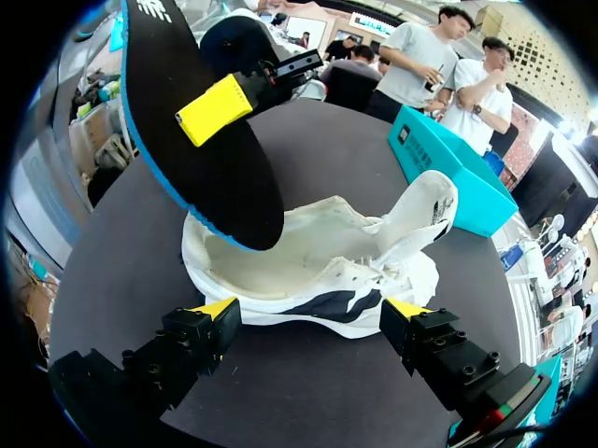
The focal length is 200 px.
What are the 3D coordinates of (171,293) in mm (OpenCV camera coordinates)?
(-162, 74, 176)

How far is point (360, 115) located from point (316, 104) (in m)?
0.186

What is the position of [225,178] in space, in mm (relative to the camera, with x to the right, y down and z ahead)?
(-47, -28, 97)

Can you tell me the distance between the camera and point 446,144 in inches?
21.79

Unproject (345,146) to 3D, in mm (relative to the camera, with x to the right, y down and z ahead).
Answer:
(84, -213, 465)

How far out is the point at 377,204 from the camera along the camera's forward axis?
0.348 m

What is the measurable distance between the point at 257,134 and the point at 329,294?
411mm

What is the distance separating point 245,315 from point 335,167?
32.9 centimetres

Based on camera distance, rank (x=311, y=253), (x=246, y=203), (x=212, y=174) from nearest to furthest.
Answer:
(x=212, y=174) < (x=246, y=203) < (x=311, y=253)

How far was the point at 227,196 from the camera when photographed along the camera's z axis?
0.312 feet

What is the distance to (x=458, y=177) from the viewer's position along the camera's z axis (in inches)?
10.82

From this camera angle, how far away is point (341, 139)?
487 mm

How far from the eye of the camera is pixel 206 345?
0.062 meters

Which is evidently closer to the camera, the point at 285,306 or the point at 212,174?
the point at 212,174

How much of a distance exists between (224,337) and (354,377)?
166mm

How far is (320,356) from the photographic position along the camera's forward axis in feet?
0.586

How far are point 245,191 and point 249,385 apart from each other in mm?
182

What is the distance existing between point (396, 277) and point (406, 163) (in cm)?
39.8

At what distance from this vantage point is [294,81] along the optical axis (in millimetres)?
127

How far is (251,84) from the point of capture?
97 millimetres

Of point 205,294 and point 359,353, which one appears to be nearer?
point 205,294

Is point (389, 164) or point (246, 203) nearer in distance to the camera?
point (246, 203)

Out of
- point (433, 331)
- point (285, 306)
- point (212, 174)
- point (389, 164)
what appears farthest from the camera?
point (389, 164)
